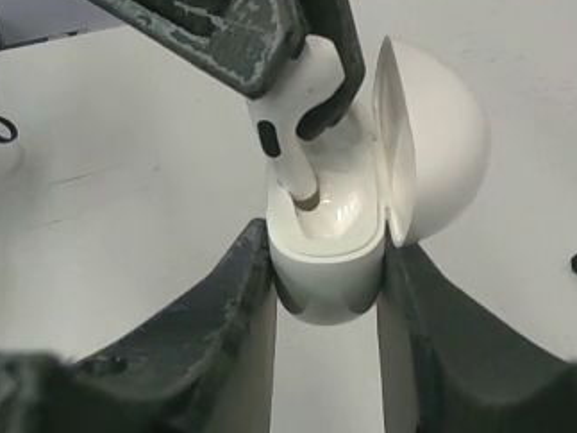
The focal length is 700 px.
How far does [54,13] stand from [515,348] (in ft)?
2.482

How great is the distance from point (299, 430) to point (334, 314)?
0.277m

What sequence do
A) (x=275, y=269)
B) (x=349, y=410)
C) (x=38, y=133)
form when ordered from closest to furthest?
(x=275, y=269)
(x=349, y=410)
(x=38, y=133)

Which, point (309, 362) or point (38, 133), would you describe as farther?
point (38, 133)

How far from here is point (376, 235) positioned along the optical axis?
0.380 ft

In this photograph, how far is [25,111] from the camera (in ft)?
1.957

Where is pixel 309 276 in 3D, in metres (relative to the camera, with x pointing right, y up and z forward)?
(0.004, -0.010, 0.117)

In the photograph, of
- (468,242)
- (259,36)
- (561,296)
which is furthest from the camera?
(468,242)

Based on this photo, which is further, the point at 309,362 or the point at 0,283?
the point at 0,283

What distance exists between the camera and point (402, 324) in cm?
9.9

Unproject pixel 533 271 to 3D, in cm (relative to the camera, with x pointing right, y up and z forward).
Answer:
(15.7, -3.5, 44.1)

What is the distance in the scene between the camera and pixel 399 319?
0.102 metres

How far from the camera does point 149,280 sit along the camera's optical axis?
46.1 cm

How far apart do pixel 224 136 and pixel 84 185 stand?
0.111 m

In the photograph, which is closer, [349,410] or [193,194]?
[349,410]

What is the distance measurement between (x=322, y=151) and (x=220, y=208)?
0.379 metres

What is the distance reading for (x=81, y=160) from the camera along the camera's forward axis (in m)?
0.547

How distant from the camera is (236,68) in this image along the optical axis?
10.2 centimetres

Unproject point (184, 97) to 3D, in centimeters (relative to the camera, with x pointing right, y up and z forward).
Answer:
(-8.8, 10.1, 59.2)

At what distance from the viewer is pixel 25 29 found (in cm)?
75.0

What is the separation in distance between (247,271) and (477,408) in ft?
0.217

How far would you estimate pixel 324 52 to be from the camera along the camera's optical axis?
0.349ft
